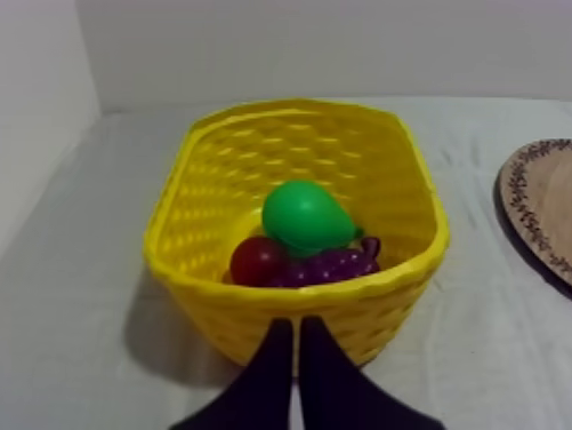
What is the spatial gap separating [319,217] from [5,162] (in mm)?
366

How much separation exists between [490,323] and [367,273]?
113mm

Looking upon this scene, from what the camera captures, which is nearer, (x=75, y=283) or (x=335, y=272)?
(x=335, y=272)

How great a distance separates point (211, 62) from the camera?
0.618 m

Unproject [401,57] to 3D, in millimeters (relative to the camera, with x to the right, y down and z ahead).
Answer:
(167, -228, 597)

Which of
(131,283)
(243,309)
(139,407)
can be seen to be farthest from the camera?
(131,283)

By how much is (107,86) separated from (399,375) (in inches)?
23.56

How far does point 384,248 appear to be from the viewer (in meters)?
0.348

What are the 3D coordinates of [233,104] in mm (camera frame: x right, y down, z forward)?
(-78, -165, 646)

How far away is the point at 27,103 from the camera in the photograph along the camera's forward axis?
0.470m

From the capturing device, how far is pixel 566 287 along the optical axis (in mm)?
317

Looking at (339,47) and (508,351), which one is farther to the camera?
(339,47)

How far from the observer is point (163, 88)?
0.643 meters

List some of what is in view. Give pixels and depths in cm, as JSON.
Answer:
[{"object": "small red fruit", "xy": [256, 260], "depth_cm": 32.2}, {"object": "basket", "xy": [405, 172], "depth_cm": 32.5}, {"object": "green pear", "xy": [305, 215], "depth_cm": 32.9}]

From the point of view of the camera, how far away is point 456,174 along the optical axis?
0.459m

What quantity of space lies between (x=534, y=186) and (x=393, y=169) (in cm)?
19.5

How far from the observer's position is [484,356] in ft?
0.933

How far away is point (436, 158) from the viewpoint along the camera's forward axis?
0.488 m
